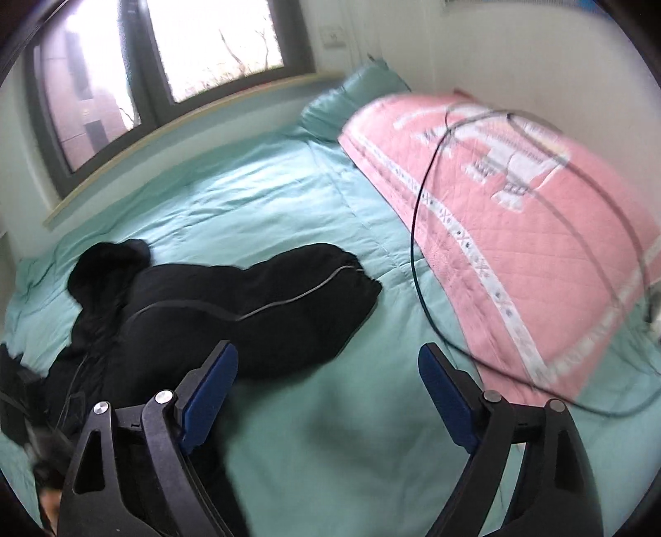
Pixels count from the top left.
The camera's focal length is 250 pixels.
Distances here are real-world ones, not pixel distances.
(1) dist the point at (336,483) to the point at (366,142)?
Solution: approximately 0.529 m
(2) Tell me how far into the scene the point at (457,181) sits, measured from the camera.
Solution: approximately 0.278 m
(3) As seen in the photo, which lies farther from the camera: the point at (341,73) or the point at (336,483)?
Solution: the point at (341,73)
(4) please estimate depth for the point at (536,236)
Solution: approximately 0.200 m
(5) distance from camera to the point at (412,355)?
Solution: approximately 0.232 m
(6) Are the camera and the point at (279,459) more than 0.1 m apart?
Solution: yes
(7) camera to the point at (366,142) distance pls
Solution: approximately 0.450 m
